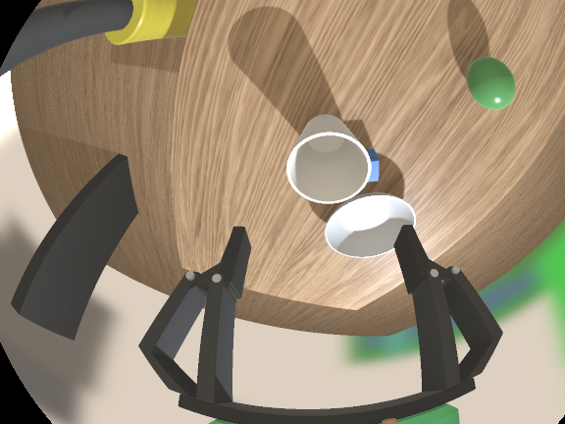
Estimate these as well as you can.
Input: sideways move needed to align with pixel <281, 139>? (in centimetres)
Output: left 4.4
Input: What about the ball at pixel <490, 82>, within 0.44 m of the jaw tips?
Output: yes
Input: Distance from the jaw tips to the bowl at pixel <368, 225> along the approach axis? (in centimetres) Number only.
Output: 16.8
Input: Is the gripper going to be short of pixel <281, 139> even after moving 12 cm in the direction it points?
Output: yes
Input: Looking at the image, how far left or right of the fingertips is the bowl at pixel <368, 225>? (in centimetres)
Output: right 9.9
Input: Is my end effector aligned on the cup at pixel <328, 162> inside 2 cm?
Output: no
